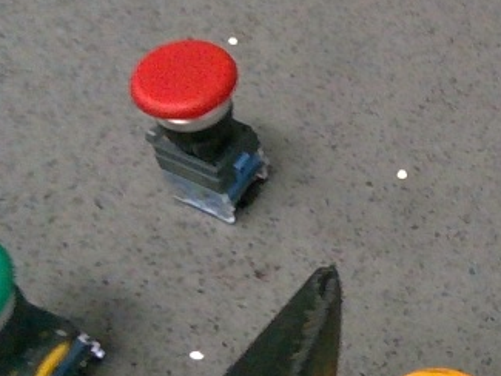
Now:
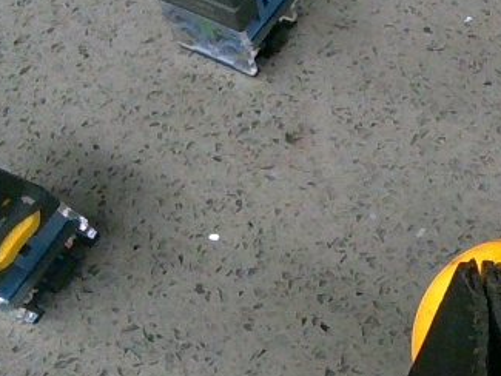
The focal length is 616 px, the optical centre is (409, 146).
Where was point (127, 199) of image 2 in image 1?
[128, 325]
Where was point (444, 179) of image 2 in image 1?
[377, 306]
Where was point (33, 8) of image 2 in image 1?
[59, 168]
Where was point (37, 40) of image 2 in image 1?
[62, 195]
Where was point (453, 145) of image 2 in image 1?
[386, 278]
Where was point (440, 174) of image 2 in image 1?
[374, 302]
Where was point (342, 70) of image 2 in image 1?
[302, 217]
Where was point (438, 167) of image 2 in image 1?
[373, 296]
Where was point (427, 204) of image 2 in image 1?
[363, 326]
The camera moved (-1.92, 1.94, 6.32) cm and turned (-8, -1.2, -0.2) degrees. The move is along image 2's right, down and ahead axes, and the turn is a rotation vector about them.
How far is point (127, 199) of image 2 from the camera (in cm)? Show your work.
Same point in image 1: (128, 325)
Lens distortion: small
Without the rotation = (128, 325) rotated by (8, 1.2, 0.2) degrees = (151, 233)
Disparity in y = 233 − 199 = 34 px
Pixels from centre = 233 − 146 = 87 px
Depth = (focal length × move down − pixels from centre × move ahead) ÷ disparity = (616 × 1.94 − 87 × 6.32) ÷ 34 = (1195.04 − 549.84) ÷ 34 = 645.2 ÷ 34 = 19.0 cm
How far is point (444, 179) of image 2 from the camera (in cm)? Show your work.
Same point in image 1: (377, 306)
Lens distortion: small
Without the rotation = (377, 306) rotated by (8, 1.2, 0.2) degrees = (390, 217)
Disparity in x = 390 − 444 = -54 px
Pixels from centre = 390 − 409 = -19 px
Depth = (focal length × move right − pixels from centre × move ahead) ÷ disparity = (616 × (-1.92) − (-19) × 6.32) ÷ (-54) = (-1182.72 − (-120.08)) ÷ (-54) = -1062.64 ÷ (-54) = 19.7 cm
